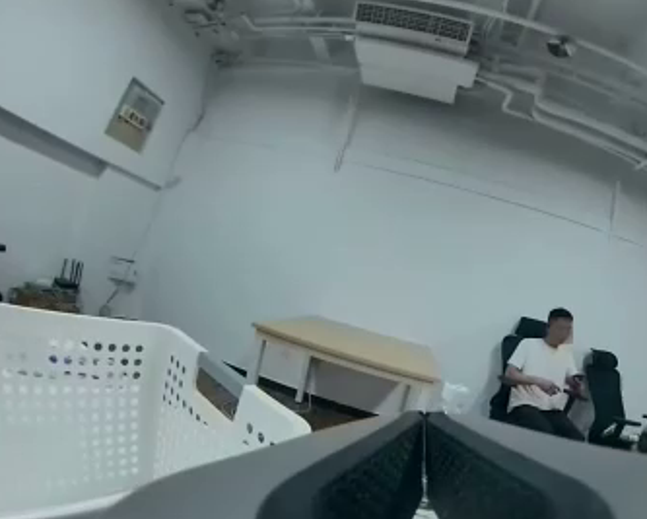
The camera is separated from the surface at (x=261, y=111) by 2.93 metres.
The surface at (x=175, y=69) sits 2.69 metres from the camera.
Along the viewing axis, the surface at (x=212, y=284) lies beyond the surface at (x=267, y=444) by 2.58 metres.
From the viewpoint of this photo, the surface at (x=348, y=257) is 2.47 metres away.
